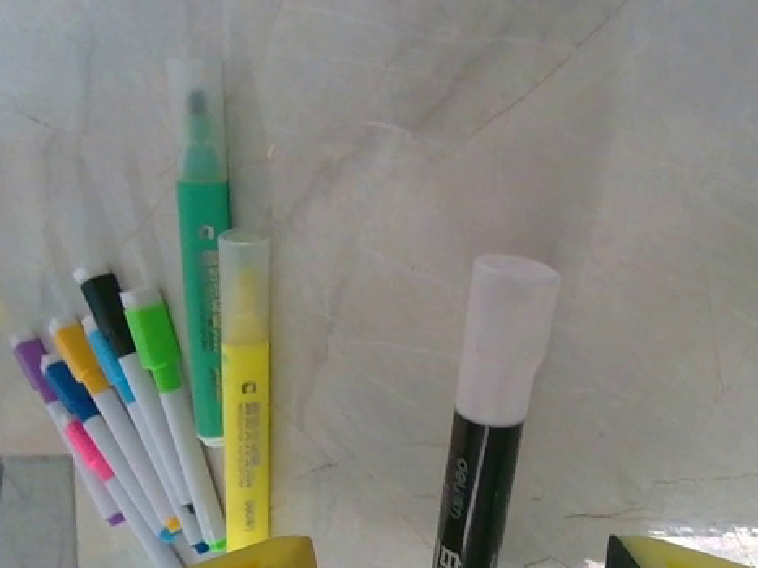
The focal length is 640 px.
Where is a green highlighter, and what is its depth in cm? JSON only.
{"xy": [200, 275], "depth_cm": 20.6}
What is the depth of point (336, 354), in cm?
19.7
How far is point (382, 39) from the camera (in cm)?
15.4
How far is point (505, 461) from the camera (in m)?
0.132
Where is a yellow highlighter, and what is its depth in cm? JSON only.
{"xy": [245, 374], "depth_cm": 20.9}
